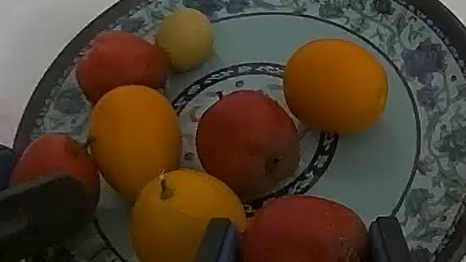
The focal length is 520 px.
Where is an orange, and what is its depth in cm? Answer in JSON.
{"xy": [335, 84], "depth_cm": 16.0}
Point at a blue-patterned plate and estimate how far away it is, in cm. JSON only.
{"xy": [428, 166], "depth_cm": 16.4}
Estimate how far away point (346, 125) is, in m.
0.164
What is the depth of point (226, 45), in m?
0.214
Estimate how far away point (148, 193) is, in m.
0.133
